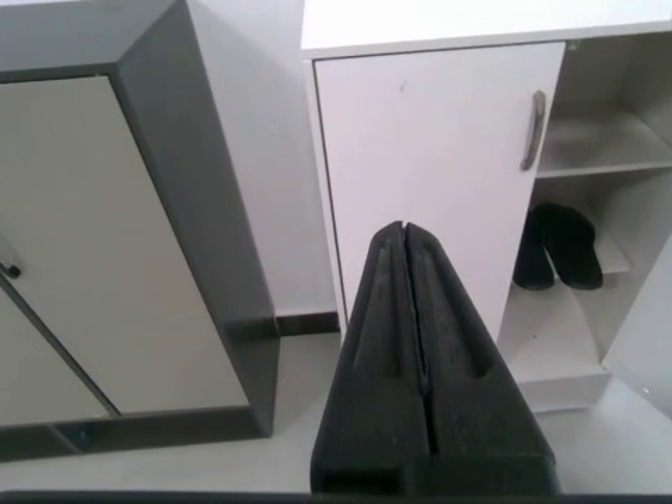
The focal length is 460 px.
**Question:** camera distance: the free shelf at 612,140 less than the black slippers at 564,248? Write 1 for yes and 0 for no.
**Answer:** 1

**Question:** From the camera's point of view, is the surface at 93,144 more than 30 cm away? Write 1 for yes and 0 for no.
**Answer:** 1

